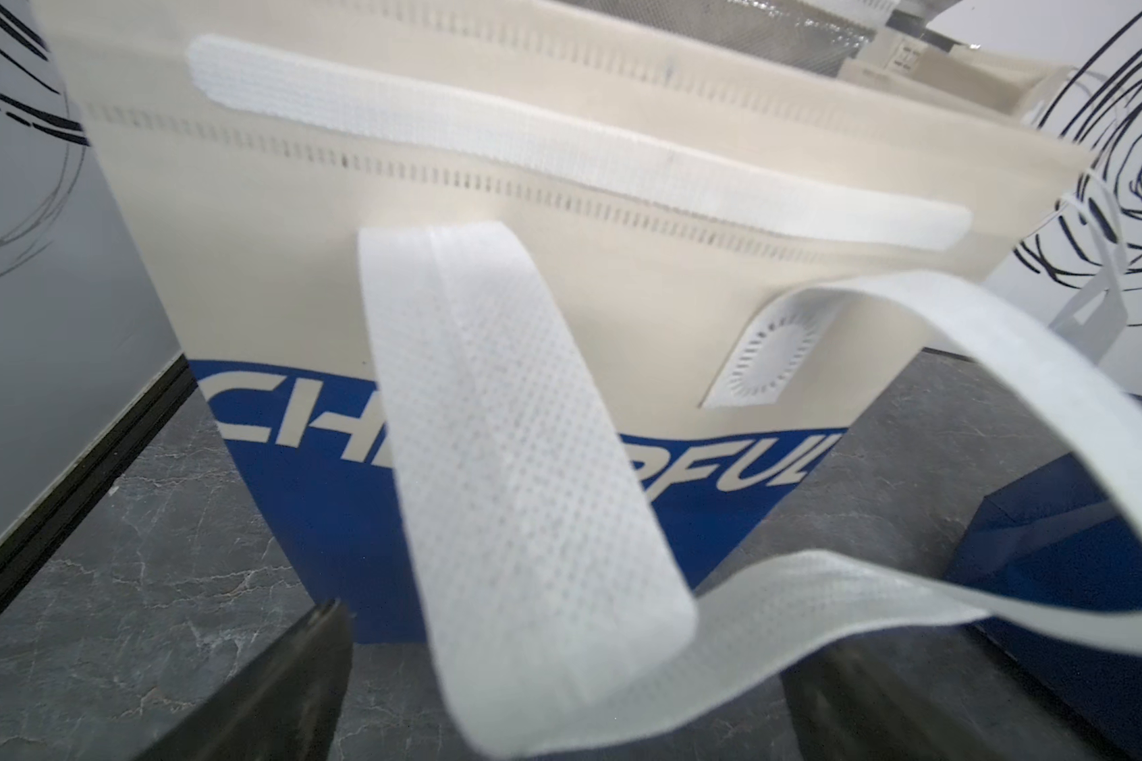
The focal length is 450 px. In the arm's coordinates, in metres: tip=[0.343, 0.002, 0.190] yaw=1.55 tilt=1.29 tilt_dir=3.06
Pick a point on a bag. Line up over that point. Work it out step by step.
Bag: pixel (459, 191)
Spot straight below the gripper: (560, 616)
Gap right in the image: about -0.032 m
Gap up in the image: about 0.046 m
Image right, in the arm's axes = (cos(yaw), sin(yaw)) = (cos(1.55), sin(1.55)) = (0.021, 1.000)
Image up, in the arm's axes = (-sin(yaw), cos(yaw)) = (-1.000, 0.021)
Move = gap right * image right + gap up * image up = -0.032 * (0.021, 1.000) + 0.046 * (-1.000, 0.021) = (-0.047, -0.031) m
New position = tip + move = (0.343, 0.002) + (-0.047, -0.031) = (0.296, -0.029) m
Distance to move = sqrt((-0.047)^2 + (-0.031)^2) = 0.056 m
Lined up already (within 0.02 m)? 0.056 >= 0.02, so no
